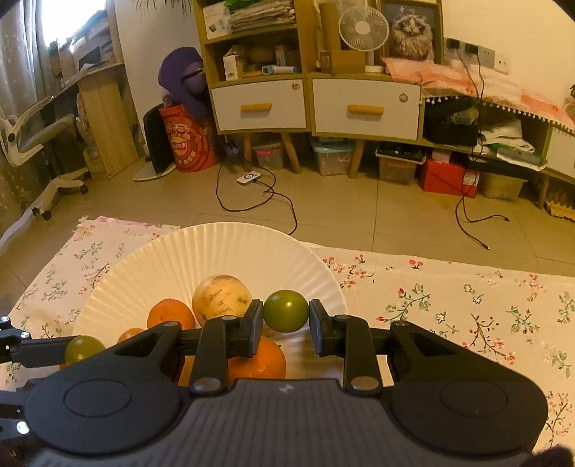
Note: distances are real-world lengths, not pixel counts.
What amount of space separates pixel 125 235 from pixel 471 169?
1.010 m

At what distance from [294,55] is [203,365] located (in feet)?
3.434

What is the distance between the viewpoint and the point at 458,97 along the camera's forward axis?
61.7cm

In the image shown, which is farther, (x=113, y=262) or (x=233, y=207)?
(x=233, y=207)

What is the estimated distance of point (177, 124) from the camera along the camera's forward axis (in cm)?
105.4

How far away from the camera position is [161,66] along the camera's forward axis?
2.705 feet

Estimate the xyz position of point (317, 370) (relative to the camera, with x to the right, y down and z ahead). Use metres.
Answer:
(0.019, 0.074, 0.143)

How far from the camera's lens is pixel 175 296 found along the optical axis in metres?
0.215

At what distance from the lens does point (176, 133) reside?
1.081m

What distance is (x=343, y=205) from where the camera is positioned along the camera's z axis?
872 mm

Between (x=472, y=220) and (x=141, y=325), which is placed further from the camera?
(x=472, y=220)

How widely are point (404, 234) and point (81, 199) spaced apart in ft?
5.543

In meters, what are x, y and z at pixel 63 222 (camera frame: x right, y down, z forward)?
(-1.208, -0.118, 1.083)

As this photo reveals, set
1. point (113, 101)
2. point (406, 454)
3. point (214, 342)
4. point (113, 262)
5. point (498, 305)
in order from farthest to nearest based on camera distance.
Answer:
point (113, 101), point (113, 262), point (498, 305), point (214, 342), point (406, 454)

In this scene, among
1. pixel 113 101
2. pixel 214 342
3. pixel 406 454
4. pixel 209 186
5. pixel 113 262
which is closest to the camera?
pixel 406 454

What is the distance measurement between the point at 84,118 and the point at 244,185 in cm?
113.0

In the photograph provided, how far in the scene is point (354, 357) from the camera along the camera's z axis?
0.234 feet

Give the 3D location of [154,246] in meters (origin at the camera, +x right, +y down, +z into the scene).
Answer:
(-0.122, 0.002, 0.228)

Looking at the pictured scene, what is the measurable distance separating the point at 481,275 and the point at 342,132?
772 millimetres

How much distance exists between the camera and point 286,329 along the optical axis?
0.141 metres

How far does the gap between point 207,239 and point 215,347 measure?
171 mm

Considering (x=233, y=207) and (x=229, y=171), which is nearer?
(x=233, y=207)

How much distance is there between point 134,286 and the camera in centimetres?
20.8
